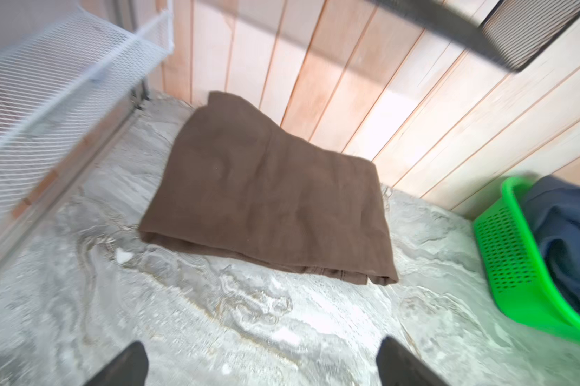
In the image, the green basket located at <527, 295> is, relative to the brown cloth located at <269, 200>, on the right.
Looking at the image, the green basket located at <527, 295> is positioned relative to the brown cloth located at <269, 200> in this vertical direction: down.
